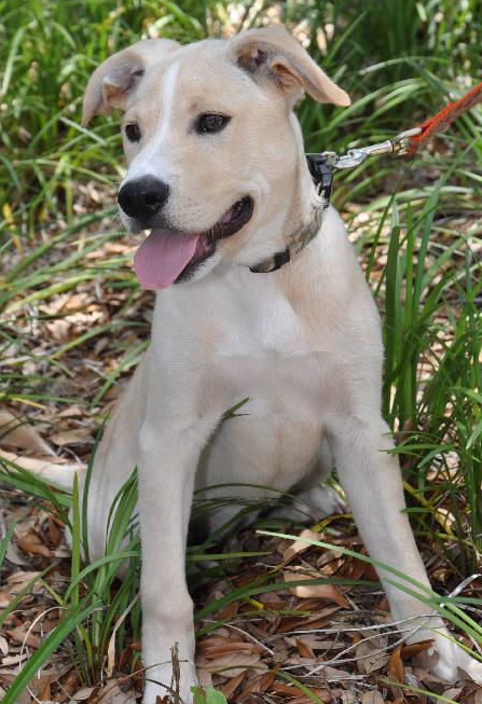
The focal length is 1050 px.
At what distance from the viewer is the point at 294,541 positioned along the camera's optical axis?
331 centimetres

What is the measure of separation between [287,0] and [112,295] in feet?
8.13

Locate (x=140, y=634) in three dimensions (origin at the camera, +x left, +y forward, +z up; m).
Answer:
(0.28, 2.91, -0.79)

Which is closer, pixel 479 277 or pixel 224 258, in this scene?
pixel 224 258

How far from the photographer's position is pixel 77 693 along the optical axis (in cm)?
271

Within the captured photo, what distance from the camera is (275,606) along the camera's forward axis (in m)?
3.08

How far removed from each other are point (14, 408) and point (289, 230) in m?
1.98

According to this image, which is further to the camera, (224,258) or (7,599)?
(7,599)

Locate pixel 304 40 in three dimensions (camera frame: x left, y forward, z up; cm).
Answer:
(-38, 625, 185)

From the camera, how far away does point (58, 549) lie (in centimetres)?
348

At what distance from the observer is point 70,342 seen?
15.0ft

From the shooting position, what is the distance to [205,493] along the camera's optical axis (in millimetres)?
3182

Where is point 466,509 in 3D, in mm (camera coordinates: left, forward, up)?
(-682, 3161, -476)

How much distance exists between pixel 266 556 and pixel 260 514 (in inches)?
6.7

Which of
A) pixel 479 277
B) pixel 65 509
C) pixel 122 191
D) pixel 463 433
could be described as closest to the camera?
pixel 122 191

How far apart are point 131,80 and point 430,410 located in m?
1.31

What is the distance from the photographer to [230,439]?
295cm

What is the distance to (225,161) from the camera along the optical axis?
2461mm

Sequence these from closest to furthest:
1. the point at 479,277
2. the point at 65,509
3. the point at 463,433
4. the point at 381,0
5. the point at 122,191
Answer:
the point at 122,191 < the point at 463,433 < the point at 65,509 < the point at 479,277 < the point at 381,0

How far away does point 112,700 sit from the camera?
106 inches

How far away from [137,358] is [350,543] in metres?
1.50

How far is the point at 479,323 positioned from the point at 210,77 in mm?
1088
